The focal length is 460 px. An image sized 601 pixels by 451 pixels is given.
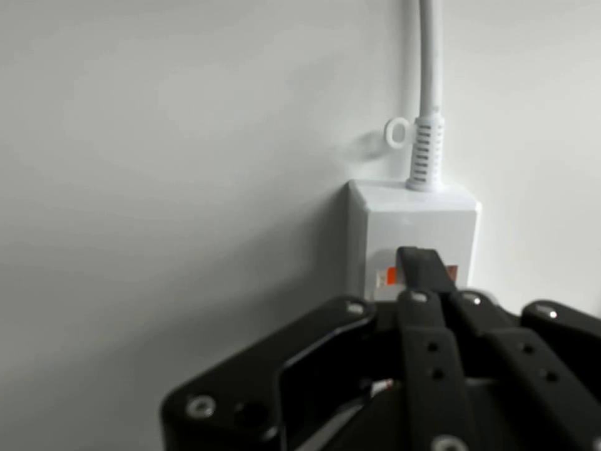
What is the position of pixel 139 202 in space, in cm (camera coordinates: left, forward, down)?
(7.1, 21.0, -1.0)

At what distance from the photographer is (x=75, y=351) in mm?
237

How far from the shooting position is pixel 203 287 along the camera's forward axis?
227 mm

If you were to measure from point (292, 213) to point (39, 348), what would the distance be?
0.14 metres

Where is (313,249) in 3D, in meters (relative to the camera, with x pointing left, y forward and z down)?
(-0.006, 0.221, 0.012)

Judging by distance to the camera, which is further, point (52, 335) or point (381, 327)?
point (52, 335)

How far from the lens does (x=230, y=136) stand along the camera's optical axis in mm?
200

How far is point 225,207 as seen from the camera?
0.696ft

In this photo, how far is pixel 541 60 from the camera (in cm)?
19.3

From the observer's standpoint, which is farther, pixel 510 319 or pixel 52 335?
pixel 52 335

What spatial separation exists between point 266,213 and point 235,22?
0.265 ft

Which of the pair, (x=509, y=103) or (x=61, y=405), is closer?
(x=509, y=103)

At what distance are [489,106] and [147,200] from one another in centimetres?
15.8

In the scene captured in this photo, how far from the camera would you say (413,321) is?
0.11 m

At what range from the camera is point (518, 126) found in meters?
0.20

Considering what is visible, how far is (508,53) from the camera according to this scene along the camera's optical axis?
191mm

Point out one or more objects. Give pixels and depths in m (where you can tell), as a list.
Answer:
- white table (153, 143): 0.200 m
- extension cord (422, 229)
- orange switch (391, 277)
